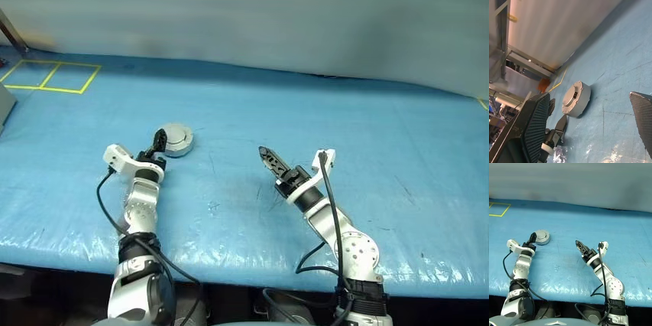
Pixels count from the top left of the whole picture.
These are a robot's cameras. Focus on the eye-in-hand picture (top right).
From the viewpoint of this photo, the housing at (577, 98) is 35.0 centimeters away.
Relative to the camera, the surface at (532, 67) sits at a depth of 111.9 centimeters.
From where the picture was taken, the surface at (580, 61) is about 67.5 centimeters away.
